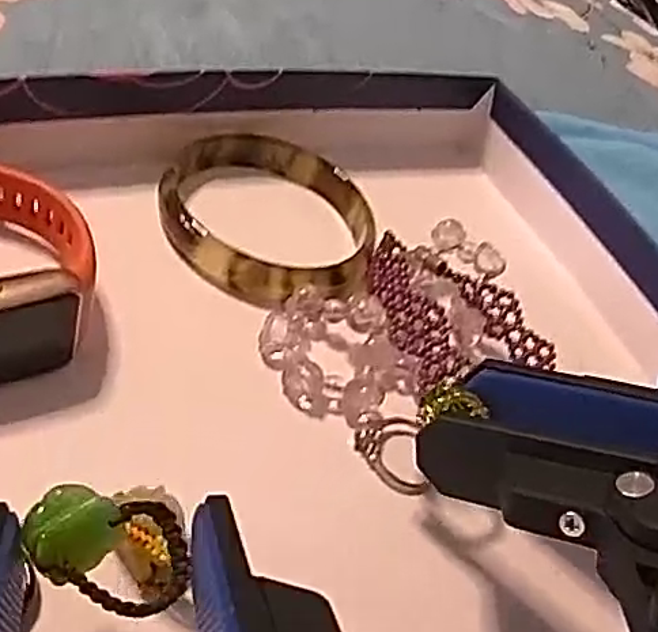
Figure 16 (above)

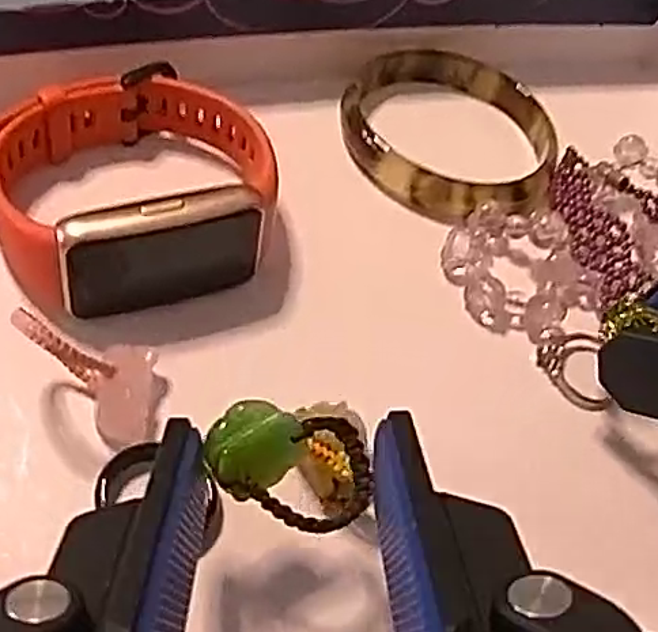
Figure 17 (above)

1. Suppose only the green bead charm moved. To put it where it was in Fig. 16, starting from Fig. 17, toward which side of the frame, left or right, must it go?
left
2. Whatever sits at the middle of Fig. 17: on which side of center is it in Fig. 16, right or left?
left
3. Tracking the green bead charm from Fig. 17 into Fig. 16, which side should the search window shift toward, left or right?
left
